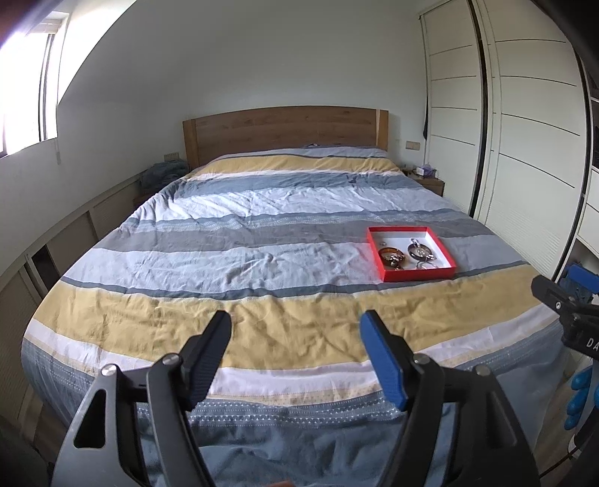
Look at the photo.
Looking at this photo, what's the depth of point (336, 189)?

It's about 1146 millimeters away.

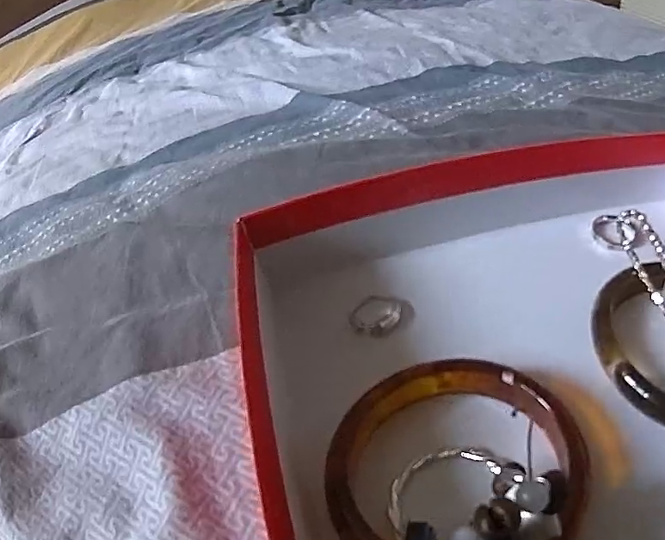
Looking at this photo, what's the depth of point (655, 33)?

It's about 546 millimeters away.

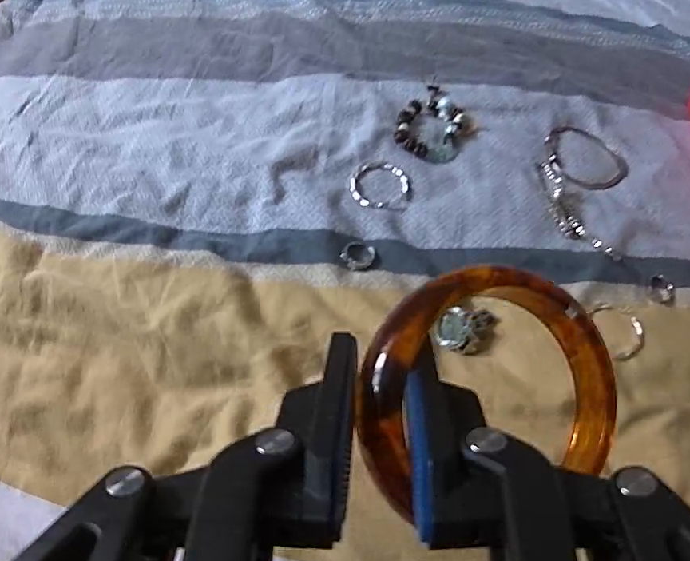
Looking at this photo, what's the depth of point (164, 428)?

It's about 239 millimeters away.

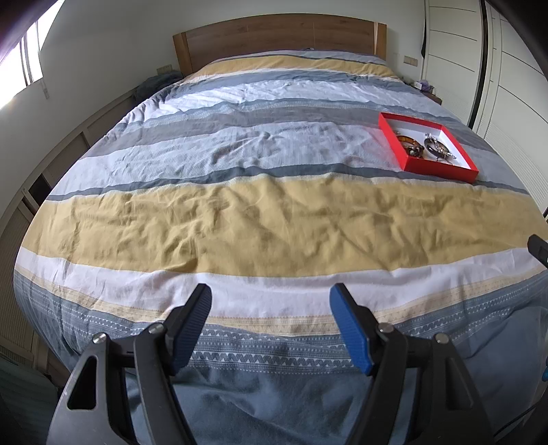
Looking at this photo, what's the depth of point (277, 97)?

It's about 633 millimeters away.

